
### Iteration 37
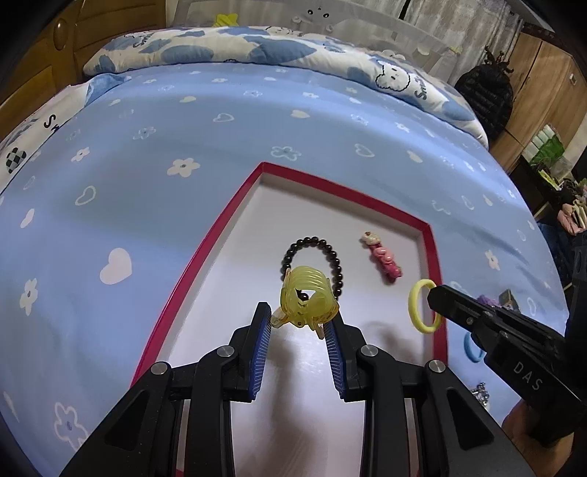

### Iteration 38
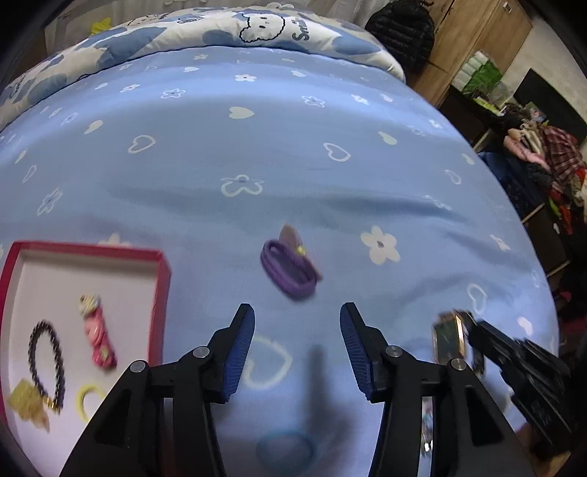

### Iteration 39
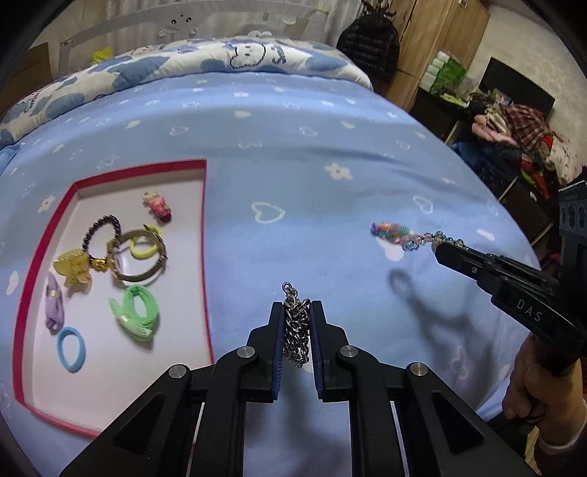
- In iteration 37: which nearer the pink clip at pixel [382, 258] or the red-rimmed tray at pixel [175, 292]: red-rimmed tray
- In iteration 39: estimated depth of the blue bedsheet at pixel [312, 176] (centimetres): 30
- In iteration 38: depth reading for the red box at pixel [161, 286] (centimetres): 13
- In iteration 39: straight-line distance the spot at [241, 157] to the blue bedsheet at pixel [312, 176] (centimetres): 11
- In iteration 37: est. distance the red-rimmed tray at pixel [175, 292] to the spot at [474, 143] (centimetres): 117
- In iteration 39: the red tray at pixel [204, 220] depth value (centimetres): 22
